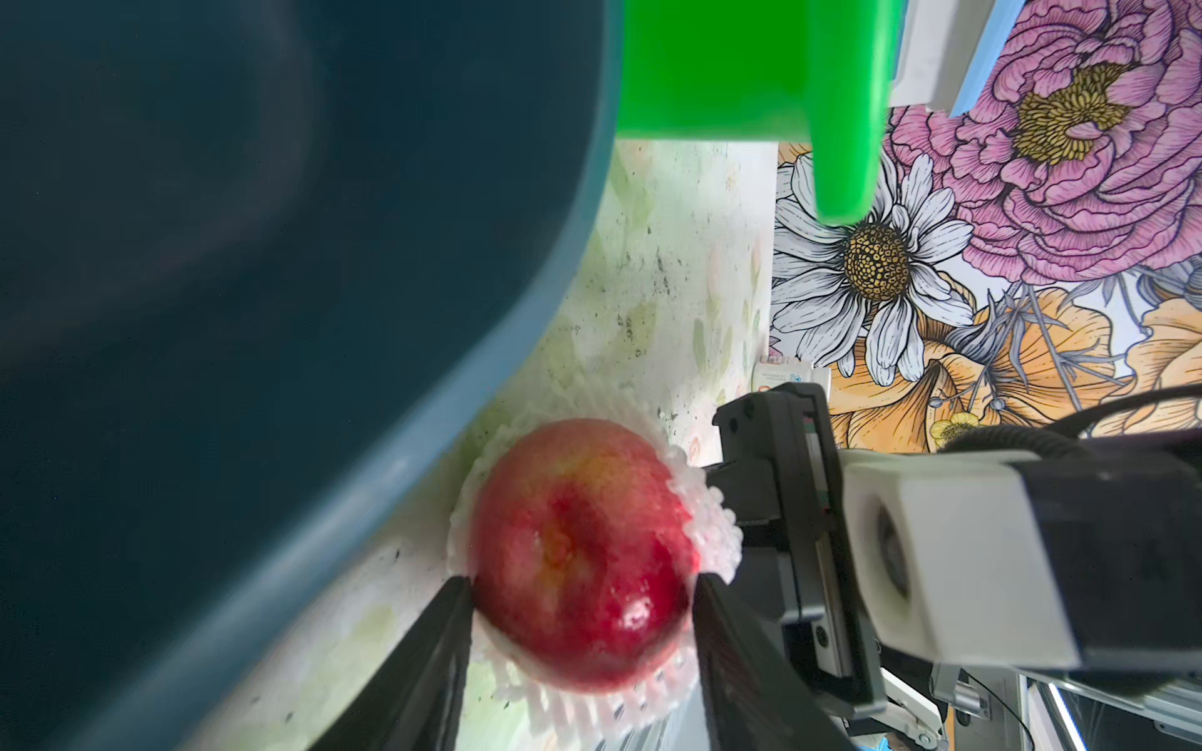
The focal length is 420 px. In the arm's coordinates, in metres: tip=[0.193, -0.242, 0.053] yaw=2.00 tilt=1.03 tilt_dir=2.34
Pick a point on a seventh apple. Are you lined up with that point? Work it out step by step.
Seventh apple: at (580, 541)
Where the gripper would land, going straight down: (588, 601)
Gap right in the picture ≈ 0.001 m
Gap up in the picture ≈ 0.013 m
Picture right, in the arm's axes = (cos(yaw), sin(yaw)) = (cos(2.00), sin(2.00)) = (-0.416, 0.909)
Picture up, in the arm's axes = (-sin(yaw), cos(yaw)) = (-0.909, -0.416)
Move = gap right × picture right + gap up × picture up = 0.001 × (-0.416, 0.909) + 0.013 × (-0.909, -0.416) = (-0.012, -0.004) m
New position = tip + move = (0.193, -0.242) + (-0.012, -0.004) = (0.181, -0.246) m
Length of the move = √((-0.012)² + (-0.004)²) = 0.013 m
Lined up (within 0.02 m)? 0.013 < 0.02, so yes
